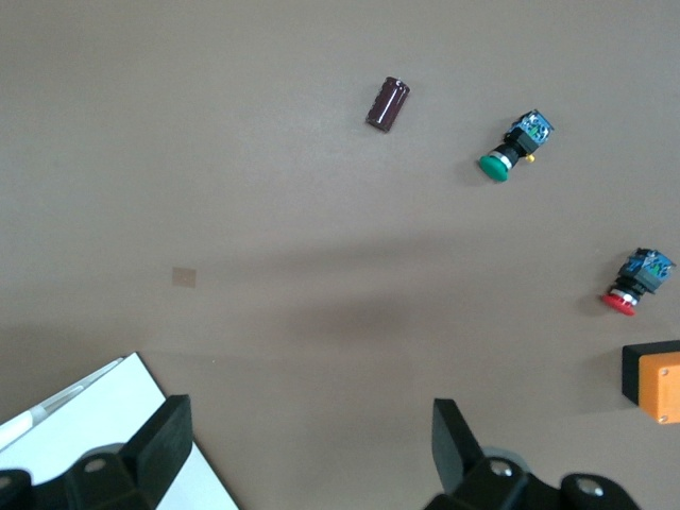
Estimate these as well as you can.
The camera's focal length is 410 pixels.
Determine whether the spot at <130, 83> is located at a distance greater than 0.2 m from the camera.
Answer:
yes
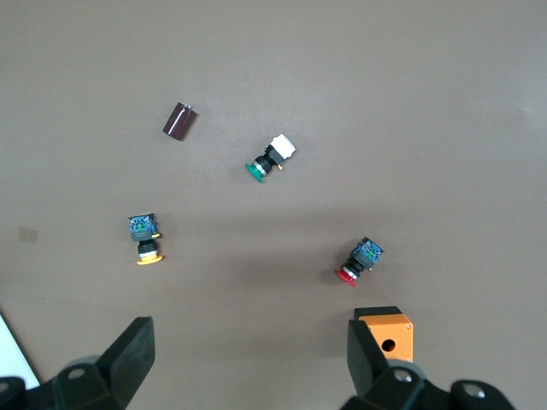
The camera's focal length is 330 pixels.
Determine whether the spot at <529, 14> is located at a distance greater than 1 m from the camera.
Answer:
no
